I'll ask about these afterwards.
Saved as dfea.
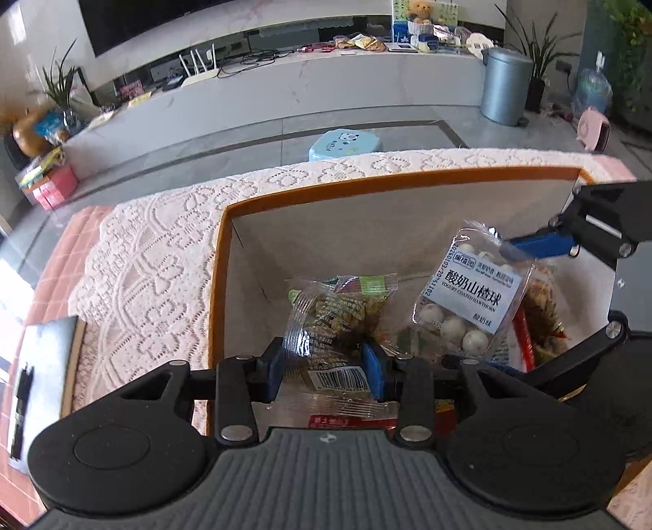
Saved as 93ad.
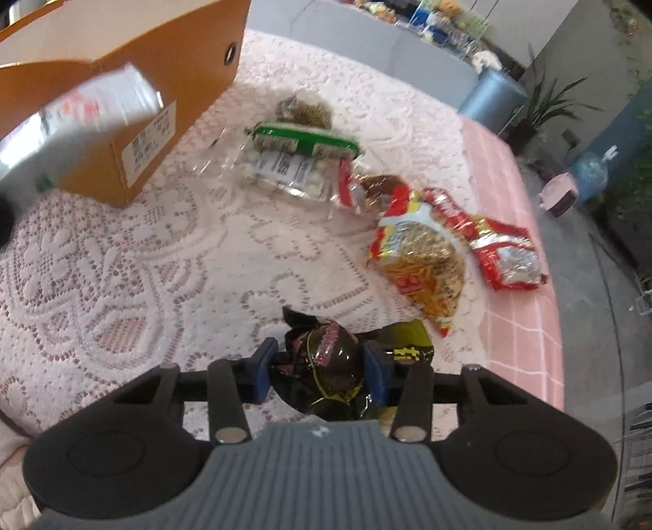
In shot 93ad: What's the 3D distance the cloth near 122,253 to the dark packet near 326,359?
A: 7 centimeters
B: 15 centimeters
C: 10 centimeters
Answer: B
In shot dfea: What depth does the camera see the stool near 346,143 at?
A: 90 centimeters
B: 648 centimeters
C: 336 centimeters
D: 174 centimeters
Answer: A
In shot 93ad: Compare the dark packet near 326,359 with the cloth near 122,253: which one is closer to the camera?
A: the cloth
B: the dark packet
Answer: B
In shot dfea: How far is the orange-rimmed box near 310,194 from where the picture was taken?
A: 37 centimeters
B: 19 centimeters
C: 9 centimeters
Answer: B
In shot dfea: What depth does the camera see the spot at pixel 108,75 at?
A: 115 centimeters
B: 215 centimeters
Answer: A
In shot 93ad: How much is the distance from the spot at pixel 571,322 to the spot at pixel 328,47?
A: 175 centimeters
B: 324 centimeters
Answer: A
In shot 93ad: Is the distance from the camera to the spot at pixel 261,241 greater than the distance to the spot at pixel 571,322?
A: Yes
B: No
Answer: B
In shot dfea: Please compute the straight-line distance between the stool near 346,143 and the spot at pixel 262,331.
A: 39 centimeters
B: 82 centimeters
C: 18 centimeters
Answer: B
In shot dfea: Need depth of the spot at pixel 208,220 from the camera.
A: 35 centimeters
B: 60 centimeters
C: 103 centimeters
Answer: A
